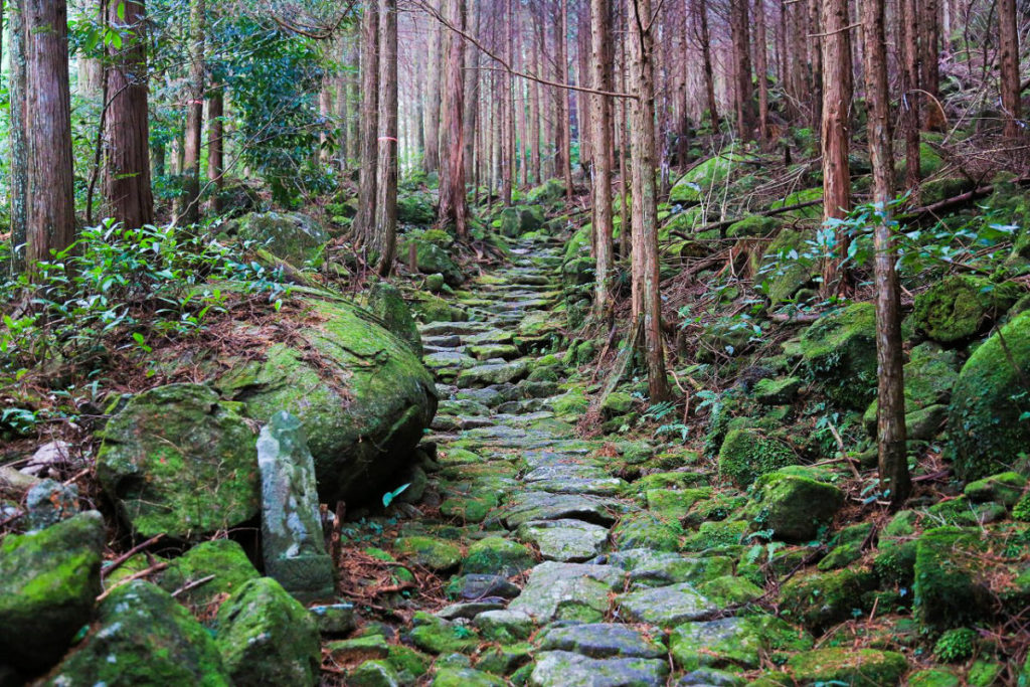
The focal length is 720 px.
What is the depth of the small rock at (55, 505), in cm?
280.3
